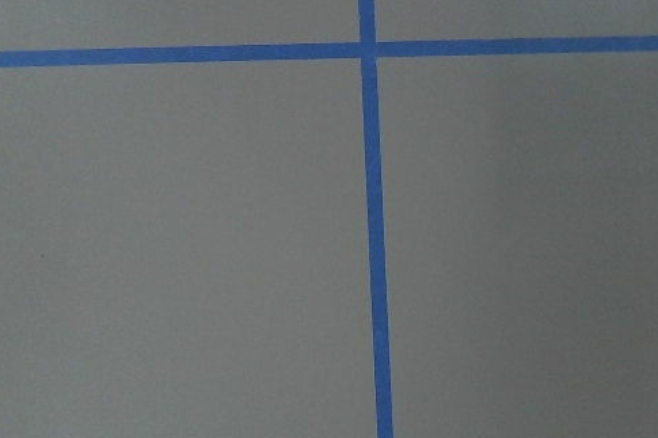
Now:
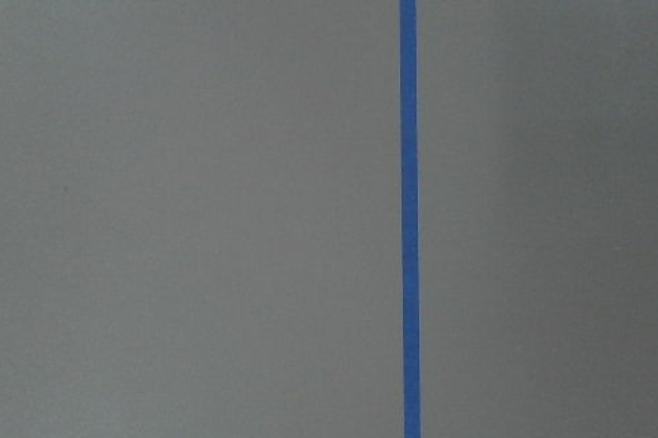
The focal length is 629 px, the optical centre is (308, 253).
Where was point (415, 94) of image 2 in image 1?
[380, 154]
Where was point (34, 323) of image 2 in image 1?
[14, 389]
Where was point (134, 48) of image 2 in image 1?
[107, 118]
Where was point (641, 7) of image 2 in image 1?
[591, 65]
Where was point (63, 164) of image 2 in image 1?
[40, 232]
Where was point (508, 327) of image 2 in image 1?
[478, 376]
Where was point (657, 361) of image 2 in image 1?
[623, 403]
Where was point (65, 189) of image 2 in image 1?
[43, 256]
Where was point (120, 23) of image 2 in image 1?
[92, 95]
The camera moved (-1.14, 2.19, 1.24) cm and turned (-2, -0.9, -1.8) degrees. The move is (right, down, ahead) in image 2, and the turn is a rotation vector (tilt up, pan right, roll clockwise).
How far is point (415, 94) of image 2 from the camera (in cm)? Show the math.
Same point in image 1: (380, 154)
Lens distortion: small
With the camera's turn undone = (380, 154) rotated by (2, 0.9, 1.8) degrees = (394, 134)
Parallax in y = 134 − 94 = 40 px
Pixels from centre = 134 − 253 = -119 px
Depth = (focal length × move down − pixels from centre × move ahead) / parallax = (629 × 2.19 − (-119) × 1.24) / 40 = (1377.51 − (-147.56)) / 40 = 1525.07 / 40 = 38.1 cm
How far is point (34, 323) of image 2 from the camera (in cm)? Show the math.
Same point in image 1: (14, 389)
Lens distortion: small
With the camera's turn undone = (14, 389) rotated by (2, 0.9, 1.8) degrees = (24, 356)
Parallax in y = 356 − 323 = 33 px
Pixels from centre = 356 − 253 = 103 px
Depth = (focal length × move down − pixels from centre × move ahead) / parallax = (629 × 2.19 − 103 × 1.24) / 33 = (1377.51 − 127.72) / 33 = 1249.79 / 33 = 37.9 cm
